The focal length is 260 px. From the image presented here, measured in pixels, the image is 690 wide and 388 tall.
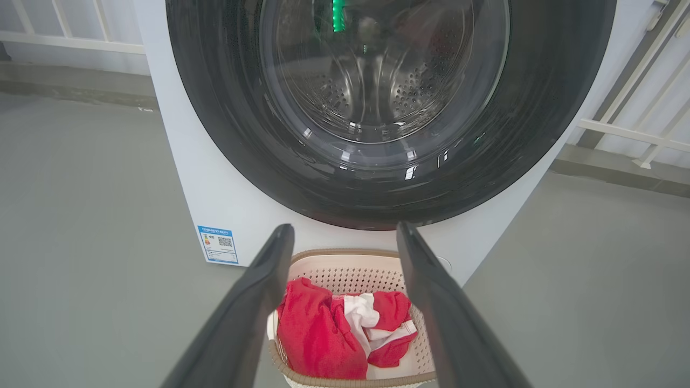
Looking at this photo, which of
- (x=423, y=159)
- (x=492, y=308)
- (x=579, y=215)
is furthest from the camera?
(x=579, y=215)

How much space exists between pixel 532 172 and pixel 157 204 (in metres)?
0.771

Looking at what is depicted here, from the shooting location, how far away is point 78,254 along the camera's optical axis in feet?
1.613

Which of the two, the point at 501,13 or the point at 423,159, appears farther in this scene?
the point at 423,159

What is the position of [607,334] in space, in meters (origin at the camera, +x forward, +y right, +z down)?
(0.628, 0.669, 0.330)

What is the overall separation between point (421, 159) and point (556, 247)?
764 mm

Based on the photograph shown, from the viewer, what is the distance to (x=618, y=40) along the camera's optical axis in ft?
0.859

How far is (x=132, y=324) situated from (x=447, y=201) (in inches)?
22.05

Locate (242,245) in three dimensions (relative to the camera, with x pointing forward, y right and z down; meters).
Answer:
(0.519, -0.203, 0.080)

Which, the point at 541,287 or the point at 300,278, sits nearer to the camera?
the point at 300,278

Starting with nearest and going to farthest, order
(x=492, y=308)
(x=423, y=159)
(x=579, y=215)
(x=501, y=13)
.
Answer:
(x=501, y=13), (x=423, y=159), (x=492, y=308), (x=579, y=215)

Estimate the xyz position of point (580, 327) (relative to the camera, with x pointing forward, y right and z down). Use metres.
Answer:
(0.627, 0.589, 0.308)

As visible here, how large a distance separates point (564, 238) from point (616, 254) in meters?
0.216

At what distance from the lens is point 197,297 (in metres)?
0.488

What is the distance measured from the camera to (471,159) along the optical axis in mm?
379

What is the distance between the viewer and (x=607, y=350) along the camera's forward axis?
59.5 centimetres

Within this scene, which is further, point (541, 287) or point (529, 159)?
point (541, 287)

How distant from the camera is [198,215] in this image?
47.5 centimetres

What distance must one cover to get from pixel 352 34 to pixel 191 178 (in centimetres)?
32.8

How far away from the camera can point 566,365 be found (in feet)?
1.792

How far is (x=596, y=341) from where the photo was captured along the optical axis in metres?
0.607

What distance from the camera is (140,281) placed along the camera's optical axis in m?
0.486

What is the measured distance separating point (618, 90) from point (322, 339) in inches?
59.31
